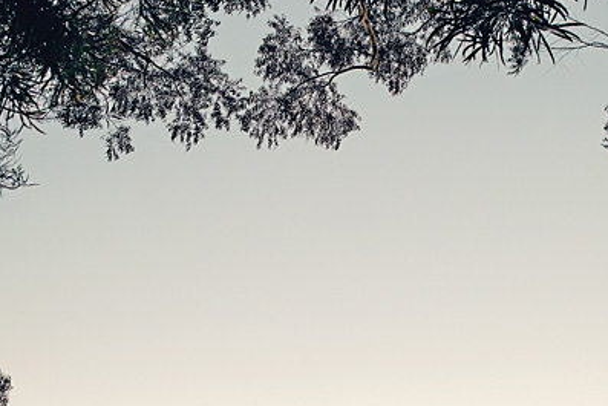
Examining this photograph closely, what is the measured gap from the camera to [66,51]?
31.4ft

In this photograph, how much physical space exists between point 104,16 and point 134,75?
2.50 metres

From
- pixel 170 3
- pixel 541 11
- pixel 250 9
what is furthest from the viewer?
pixel 250 9

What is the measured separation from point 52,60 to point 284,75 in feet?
19.5

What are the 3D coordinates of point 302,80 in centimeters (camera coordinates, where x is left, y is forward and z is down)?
(2, 1469, -240)

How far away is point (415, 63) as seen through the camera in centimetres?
1417

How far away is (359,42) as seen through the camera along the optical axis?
14016 millimetres

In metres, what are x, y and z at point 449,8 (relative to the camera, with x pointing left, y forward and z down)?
(-1.98, 10.11, -2.65)

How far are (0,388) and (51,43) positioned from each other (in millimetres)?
14223

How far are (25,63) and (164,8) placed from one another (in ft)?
8.15

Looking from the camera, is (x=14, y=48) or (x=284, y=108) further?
(x=284, y=108)

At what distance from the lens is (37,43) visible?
9316 mm

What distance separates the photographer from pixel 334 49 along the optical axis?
1416 cm

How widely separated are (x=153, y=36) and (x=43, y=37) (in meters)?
4.35

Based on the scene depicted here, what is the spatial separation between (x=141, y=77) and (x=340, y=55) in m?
3.74

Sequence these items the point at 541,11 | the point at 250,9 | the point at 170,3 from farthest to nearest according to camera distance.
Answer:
the point at 250,9
the point at 170,3
the point at 541,11

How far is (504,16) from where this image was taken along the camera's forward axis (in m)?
9.42

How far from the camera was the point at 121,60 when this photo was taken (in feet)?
45.4

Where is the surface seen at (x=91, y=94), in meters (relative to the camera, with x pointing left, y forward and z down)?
(3.63, 13.05, -1.86)

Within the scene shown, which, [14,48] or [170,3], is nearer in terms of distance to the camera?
[14,48]

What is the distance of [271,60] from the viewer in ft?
48.5

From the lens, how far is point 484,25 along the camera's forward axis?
9526 mm
